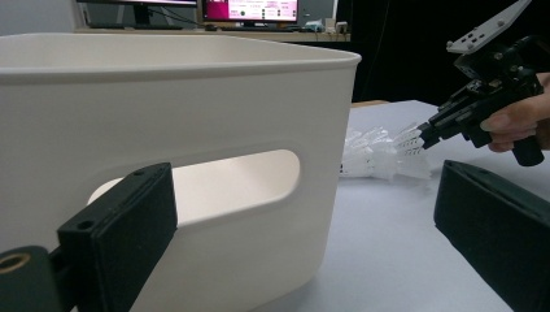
Of pixel (475, 222) and the shuttlecocks at (382, 152), which has the smaller depth?

Pixel (475, 222)

I need the actual distance from the shuttlecocks at (382, 152) to pixel (475, 222), not the on-screen one.

24.8 centimetres

Is pixel (527, 142) or is pixel (528, 199) the farther one from the camera?

Pixel (527, 142)

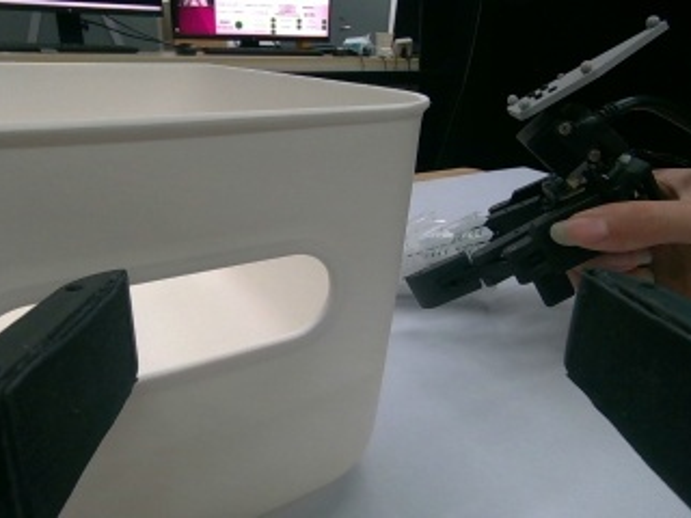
Of the shuttlecock at (441, 240) and pixel (584, 242), which has the smaller depth?

Pixel (584, 242)

I need the actual distance from the shuttlecock at (441, 240) to pixel (441, 486), not the on-screen one.

16.0 centimetres

Is the bin wall at (169, 162) or is pixel (208, 493) the farther one from the camera?

Pixel (208, 493)

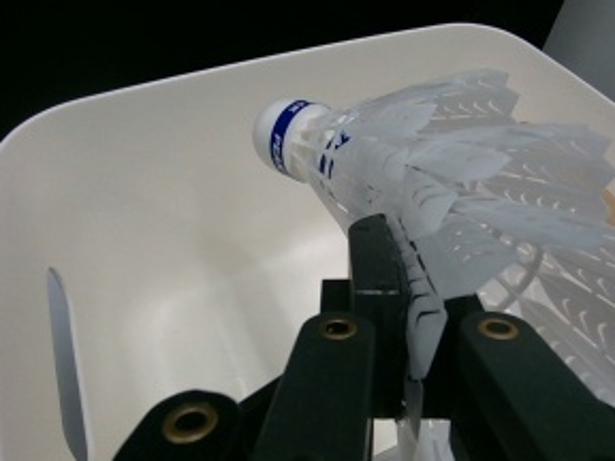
Of pixel (50, 400) and the shuttlecock at (402, 173), which has the smaller depth?

The shuttlecock at (402, 173)

I need the actual distance from the shuttlecock at (402, 173) to pixel (453, 43), not the on-screen one.

19.1 centimetres

Is pixel (169, 193) or is pixel (295, 244) the farther one from the camera?

Pixel (295, 244)

